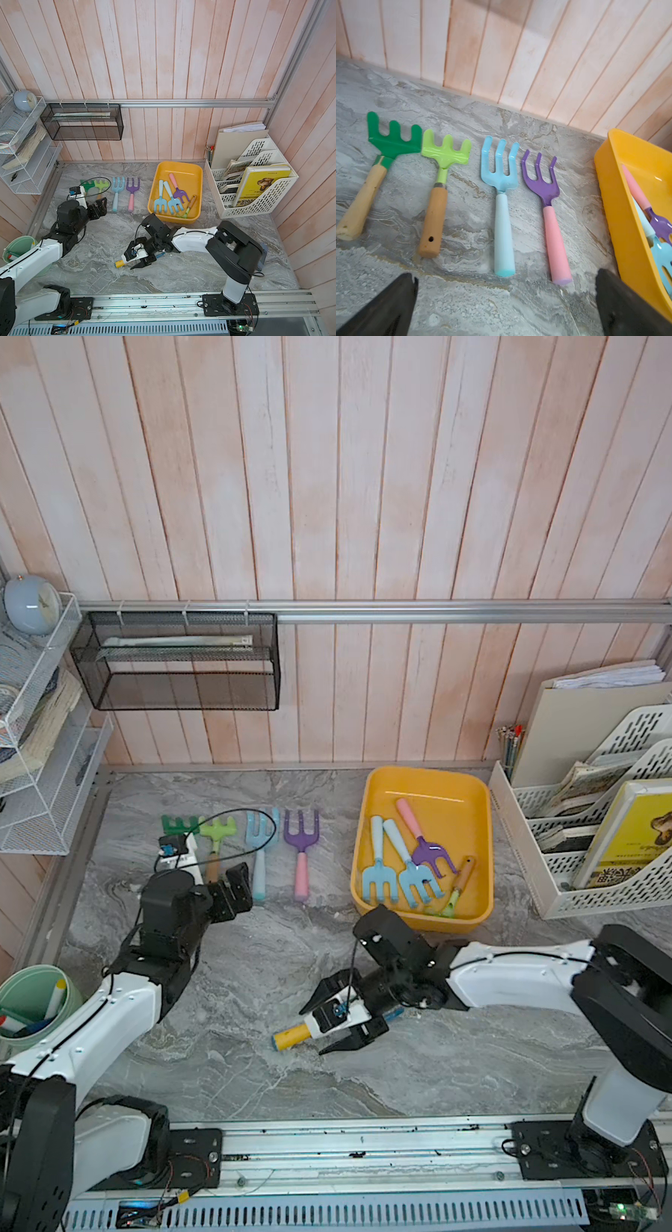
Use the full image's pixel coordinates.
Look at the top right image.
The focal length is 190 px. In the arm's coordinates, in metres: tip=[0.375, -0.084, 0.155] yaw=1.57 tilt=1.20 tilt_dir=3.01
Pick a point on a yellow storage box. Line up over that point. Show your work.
Yellow storage box: at (616, 209)
Going straight down, the gripper lands at: (460, 312)
Offset right in the picture ~ 0.231 m
Offset up in the picture ~ 0.135 m
Picture right, in the arm's axes = (cos(yaw), sin(yaw)) = (cos(1.57), sin(1.57)) = (0.001, 1.000)
Picture up, in the arm's axes = (-sin(yaw), cos(yaw)) = (-1.000, 0.001)
Move = offset right * picture right + offset up * picture up = 0.231 * (0.001, 1.000) + 0.135 * (-1.000, 0.001) = (-0.135, 0.231) m
New position = tip + move = (0.375, -0.084) + (-0.135, 0.231) = (0.240, 0.147) m
Length of the move = sqrt((-0.135)**2 + 0.231**2) = 0.268 m
Already lined up (within 0.02 m)? 0.268 >= 0.02, so no
